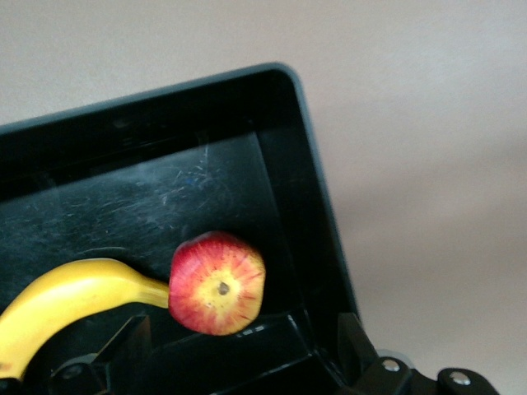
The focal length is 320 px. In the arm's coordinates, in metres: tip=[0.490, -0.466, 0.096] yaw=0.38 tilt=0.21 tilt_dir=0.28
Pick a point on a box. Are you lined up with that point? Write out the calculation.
Box: at (309, 188)
Going straight down, the gripper lands at: (236, 292)
Offset right in the image ≈ 0.042 m
Offset up in the image ≈ 0.066 m
Image right, in the arm's axes = (cos(yaw), sin(yaw)) = (cos(0.38), sin(0.38)) = (0.929, 0.371)
Image up, in the arm's axes = (-sin(yaw), cos(yaw)) = (-0.371, 0.929)
Move = offset right × image right + offset up × image up = 0.042 × (0.929, 0.371) + 0.066 × (-0.371, 0.929) = (0.015, 0.077) m
New position = tip + move = (0.490, -0.466) + (0.015, 0.077) = (0.505, -0.389) m
Distance to move = √(0.015² + 0.077²) = 0.078 m
Lined up (within 0.02 m)? 0.078 ≥ 0.02, so no
